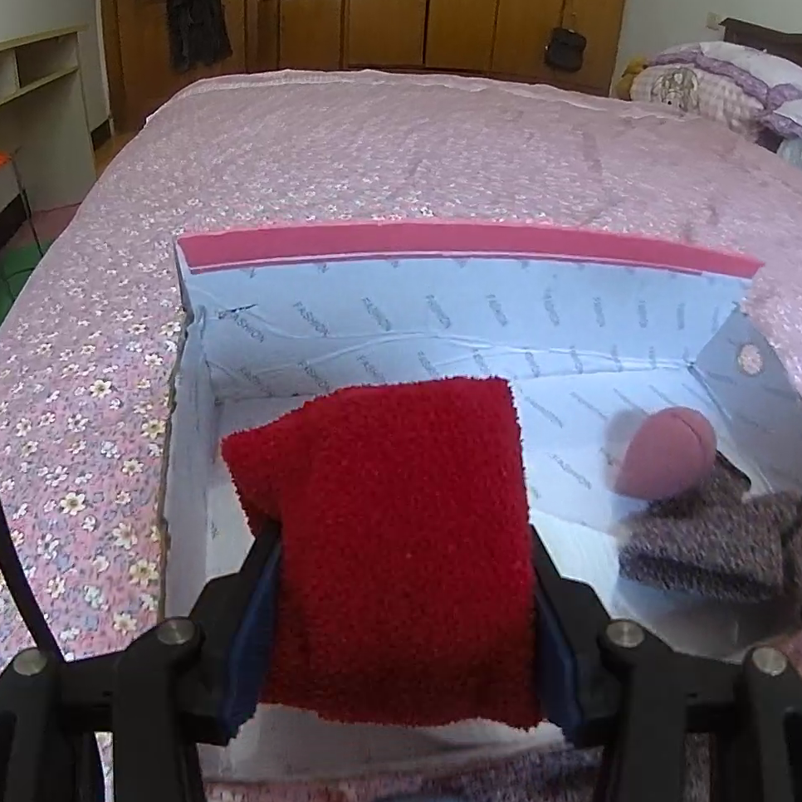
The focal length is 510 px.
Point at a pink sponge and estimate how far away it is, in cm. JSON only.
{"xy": [666, 451], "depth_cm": 19.9}
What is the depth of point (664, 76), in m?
1.286
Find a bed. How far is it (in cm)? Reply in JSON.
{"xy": [417, 152], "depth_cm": 55.0}
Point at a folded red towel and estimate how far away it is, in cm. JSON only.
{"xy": [400, 550], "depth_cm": 9.4}
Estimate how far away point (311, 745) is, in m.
0.142
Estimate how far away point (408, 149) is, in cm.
55.3
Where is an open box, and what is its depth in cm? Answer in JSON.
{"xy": [483, 334], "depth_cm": 23.9}
